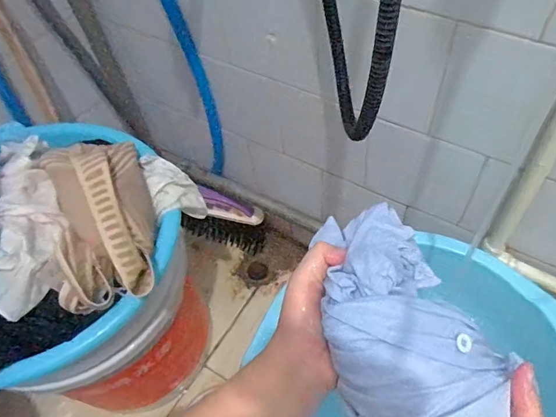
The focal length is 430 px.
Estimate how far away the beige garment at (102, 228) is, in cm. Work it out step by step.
Endpoints: (77, 143), (105, 306)
Actual span ≈ 18.0 cm
Span in pixels = sqrt((105 - 77)^2 + (306 - 143)^2) = 165 px
Depth = focal length * actual span / span in pixels = 430 * 18.0 / 165 = 46.9 cm
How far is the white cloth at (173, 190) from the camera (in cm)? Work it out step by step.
Endpoints: (139, 158), (206, 215)
Actual span ≈ 11.2 cm
Span in pixels = sqrt((206 - 139)^2 + (215 - 158)^2) = 88 px
Depth = focal length * actual span / span in pixels = 430 * 11.2 / 88 = 54.7 cm
